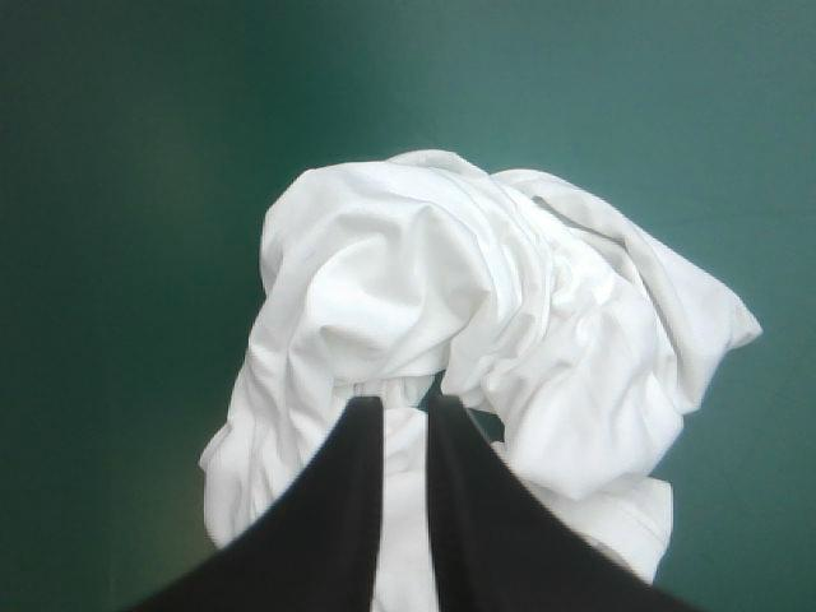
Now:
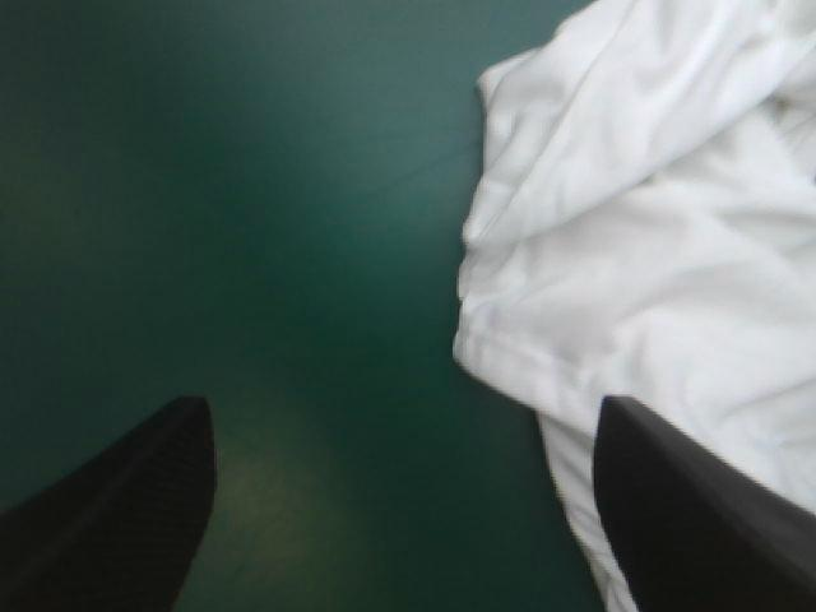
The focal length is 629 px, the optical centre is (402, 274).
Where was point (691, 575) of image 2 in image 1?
on the gripper
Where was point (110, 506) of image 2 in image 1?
on the gripper
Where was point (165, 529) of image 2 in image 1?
on the gripper
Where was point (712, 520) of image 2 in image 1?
on the gripper
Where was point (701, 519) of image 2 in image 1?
on the gripper
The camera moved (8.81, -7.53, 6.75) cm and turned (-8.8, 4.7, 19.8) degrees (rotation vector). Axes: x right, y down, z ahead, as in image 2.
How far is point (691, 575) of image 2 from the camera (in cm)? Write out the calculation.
In image 1: it moves with the camera, so can't triangulate
Estimated depth: about 8.5 cm
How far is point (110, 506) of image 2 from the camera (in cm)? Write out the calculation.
In image 1: it moves with the camera, so can't triangulate
Estimated depth: about 8.2 cm
